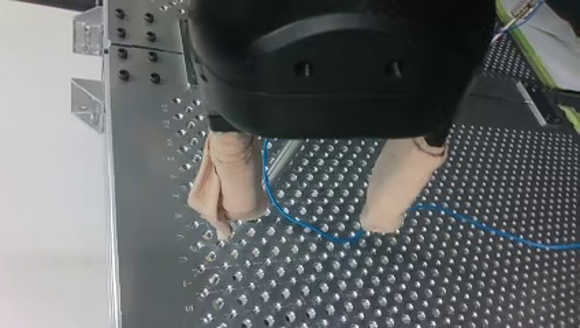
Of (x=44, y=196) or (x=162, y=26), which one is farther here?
(x=162, y=26)

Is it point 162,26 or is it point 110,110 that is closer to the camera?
point 110,110

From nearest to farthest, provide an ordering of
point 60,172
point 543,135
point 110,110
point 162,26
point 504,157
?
point 60,172
point 110,110
point 162,26
point 504,157
point 543,135

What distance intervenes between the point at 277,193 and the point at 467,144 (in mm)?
332

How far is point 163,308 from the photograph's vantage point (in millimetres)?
318

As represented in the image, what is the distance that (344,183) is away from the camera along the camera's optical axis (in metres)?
0.463

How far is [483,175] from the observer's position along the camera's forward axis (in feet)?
1.909

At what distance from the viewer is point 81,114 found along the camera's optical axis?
0.396 metres

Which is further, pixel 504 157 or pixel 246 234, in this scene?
pixel 504 157

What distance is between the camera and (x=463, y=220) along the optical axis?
0.515 m

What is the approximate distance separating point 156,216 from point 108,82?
0.151 m

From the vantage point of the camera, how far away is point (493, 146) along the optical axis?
2.066ft

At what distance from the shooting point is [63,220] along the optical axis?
325mm

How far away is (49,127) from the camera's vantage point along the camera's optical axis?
37.3cm

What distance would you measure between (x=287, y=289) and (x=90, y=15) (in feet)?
1.199

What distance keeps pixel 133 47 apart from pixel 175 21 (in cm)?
7.1

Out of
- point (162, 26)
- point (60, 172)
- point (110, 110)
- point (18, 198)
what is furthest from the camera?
point (162, 26)

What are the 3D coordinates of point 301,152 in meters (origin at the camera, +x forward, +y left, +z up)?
(0.463, -0.008, 0.027)

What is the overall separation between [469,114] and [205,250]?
48.5 cm

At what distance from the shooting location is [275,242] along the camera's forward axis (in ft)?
1.276

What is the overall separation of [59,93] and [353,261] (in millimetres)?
334

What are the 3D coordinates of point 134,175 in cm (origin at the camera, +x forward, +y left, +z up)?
(36.6, 14.1, 0.1)

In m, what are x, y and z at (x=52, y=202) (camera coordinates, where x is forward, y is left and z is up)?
(0.329, 0.191, -0.021)
